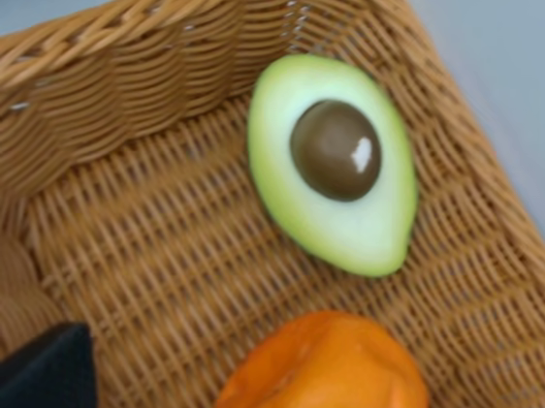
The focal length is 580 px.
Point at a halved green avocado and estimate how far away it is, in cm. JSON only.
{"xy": [335, 164], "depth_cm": 19.9}
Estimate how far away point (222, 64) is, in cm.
21.8
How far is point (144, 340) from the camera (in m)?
0.21
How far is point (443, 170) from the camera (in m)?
0.23
